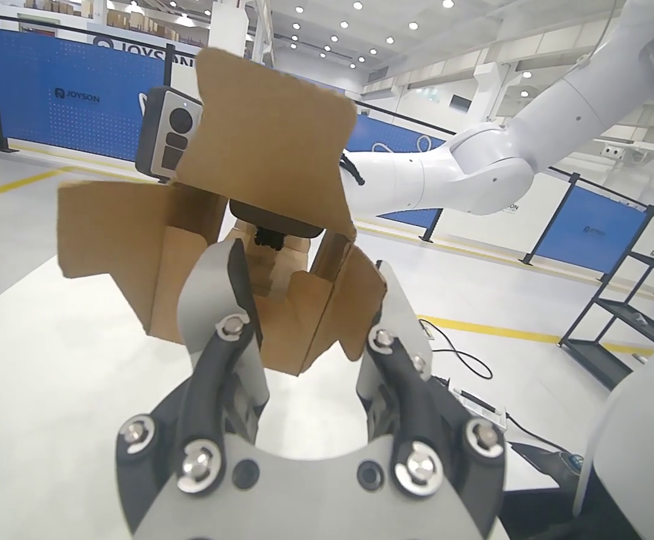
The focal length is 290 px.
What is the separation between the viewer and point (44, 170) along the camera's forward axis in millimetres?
2250

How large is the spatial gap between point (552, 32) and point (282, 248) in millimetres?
6156

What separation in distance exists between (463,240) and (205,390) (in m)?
4.036

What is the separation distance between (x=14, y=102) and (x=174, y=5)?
365.1 centimetres

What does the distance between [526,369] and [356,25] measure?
251.01 inches

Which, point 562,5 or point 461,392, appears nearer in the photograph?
point 461,392

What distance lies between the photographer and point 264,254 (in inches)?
8.49

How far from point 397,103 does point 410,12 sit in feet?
4.711

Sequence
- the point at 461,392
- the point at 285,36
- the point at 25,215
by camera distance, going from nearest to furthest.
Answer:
the point at 461,392 < the point at 25,215 < the point at 285,36

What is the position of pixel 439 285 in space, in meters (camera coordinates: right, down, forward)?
(0.926, 0.128, 2.452)

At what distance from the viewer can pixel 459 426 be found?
2.71 inches

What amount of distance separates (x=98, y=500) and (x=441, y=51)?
7.062 meters

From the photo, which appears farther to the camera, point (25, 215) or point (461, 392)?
point (25, 215)

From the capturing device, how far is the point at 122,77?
2.326 m

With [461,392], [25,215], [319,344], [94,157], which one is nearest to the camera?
[319,344]

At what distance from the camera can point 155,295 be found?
128 millimetres

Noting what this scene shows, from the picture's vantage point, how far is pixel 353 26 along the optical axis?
537.4 cm

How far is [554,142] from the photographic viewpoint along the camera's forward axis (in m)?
0.375

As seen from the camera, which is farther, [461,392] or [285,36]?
[285,36]

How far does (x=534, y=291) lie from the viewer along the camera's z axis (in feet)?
9.321

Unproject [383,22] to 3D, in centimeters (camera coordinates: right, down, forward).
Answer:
(106.4, -458.2, 525.8)

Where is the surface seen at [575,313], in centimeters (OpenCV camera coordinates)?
(221.4, 38.8, 260.8)

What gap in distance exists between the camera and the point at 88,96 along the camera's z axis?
2344 mm
